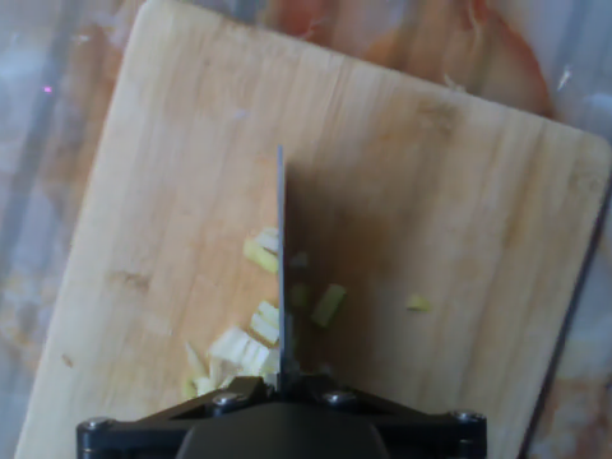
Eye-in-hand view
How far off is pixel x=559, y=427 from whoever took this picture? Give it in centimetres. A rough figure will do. About 31 cm
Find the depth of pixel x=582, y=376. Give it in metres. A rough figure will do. About 0.31 m
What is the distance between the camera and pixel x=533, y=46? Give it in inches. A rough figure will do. About 11 in
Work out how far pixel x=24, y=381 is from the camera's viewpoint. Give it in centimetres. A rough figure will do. About 29 cm
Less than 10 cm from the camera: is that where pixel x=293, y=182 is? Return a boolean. False
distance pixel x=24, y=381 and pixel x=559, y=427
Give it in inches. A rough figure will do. About 11 in
